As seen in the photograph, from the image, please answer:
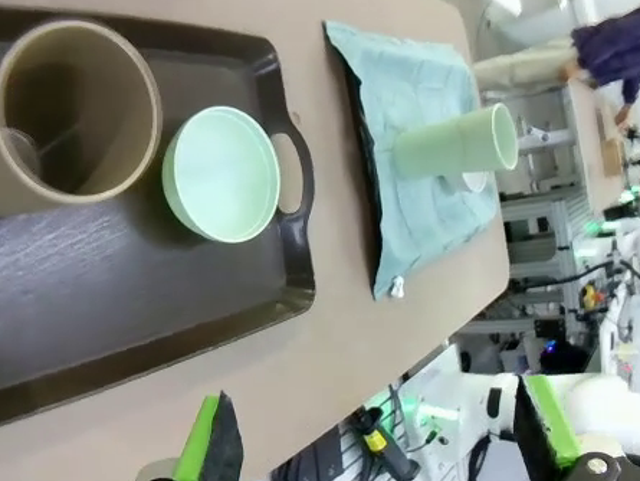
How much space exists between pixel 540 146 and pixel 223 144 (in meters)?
2.051

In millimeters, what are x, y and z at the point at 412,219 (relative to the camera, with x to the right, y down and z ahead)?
(129, -29, 726)

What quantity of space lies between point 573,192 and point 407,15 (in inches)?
77.21

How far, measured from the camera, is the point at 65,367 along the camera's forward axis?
35.7 centimetres

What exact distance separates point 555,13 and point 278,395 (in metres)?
3.885

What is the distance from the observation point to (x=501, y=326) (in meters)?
2.417

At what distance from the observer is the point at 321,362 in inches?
22.80

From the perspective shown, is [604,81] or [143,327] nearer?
[143,327]

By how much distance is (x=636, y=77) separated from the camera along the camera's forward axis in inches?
90.29

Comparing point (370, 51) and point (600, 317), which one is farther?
point (600, 317)

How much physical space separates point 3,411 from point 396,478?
74.2 centimetres

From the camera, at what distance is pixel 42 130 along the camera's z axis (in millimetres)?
328

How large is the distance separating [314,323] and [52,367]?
0.298m

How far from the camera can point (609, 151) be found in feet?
7.663

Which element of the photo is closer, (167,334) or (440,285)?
(167,334)

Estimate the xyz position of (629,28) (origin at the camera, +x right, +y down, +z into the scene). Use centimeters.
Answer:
(154.9, -106.0, 215.1)

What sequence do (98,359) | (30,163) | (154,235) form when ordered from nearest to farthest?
(30,163)
(98,359)
(154,235)

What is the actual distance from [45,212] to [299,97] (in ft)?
1.082

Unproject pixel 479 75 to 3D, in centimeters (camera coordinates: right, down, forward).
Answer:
(88.3, -91.4, 271.2)

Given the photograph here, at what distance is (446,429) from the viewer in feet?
3.088

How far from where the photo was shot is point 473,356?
114.78 inches

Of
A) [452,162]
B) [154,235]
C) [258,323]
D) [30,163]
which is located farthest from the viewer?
[452,162]

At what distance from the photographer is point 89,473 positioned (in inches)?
14.22
